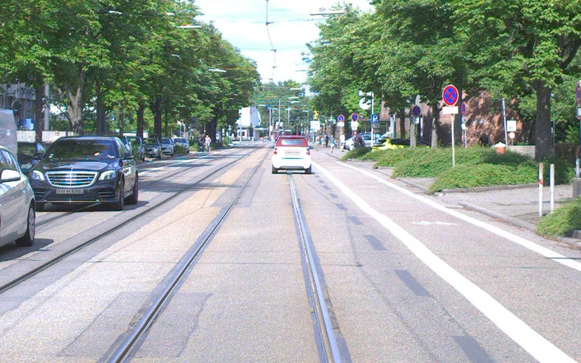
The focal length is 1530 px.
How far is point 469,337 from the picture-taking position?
38.6 feet

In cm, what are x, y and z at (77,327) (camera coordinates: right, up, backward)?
(-167, -113, -1195)

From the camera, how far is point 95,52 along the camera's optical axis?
213 feet

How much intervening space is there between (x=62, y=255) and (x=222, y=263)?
2317mm

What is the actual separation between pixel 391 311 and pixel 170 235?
32.7 ft

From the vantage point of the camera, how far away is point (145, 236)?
2278 centimetres

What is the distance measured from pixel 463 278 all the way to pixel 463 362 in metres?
6.34

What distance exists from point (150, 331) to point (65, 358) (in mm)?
1512

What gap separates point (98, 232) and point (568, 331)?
1279 cm

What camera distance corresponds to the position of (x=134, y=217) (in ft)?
91.4

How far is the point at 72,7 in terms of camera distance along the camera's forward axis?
4732cm

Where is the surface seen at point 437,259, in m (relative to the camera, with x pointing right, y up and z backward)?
(1.85, -0.97, -19.37)

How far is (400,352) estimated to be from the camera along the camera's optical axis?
1084 cm

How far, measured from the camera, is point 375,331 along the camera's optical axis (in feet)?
39.4

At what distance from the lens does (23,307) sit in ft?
43.5

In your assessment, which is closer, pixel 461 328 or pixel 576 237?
pixel 461 328

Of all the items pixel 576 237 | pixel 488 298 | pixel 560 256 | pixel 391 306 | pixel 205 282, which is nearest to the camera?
pixel 391 306

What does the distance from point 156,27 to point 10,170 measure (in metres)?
60.6

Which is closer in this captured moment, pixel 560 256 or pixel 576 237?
pixel 560 256

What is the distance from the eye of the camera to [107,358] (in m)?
10.4

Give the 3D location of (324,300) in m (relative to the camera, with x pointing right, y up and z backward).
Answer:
(0.32, -1.11, -14.40)

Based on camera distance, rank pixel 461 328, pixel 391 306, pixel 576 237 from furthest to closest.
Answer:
pixel 576 237
pixel 391 306
pixel 461 328

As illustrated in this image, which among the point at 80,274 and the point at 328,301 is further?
the point at 80,274
